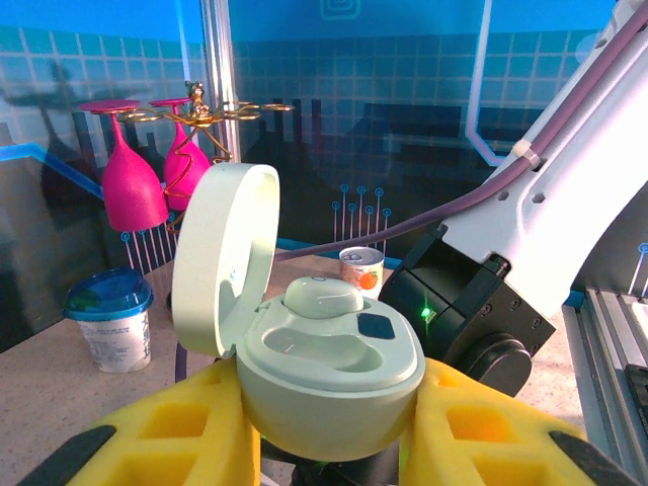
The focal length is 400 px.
In camera coordinates, point (280, 92) has a depth of 0.788 m.
Seen from the camera, the case at (333, 391) lies at a depth of 0.066 m.
Point (567, 329) appears at a camera distance of 0.597 m.
Relative to the camera, point (212, 426) sits at a depth of 0.063 m.
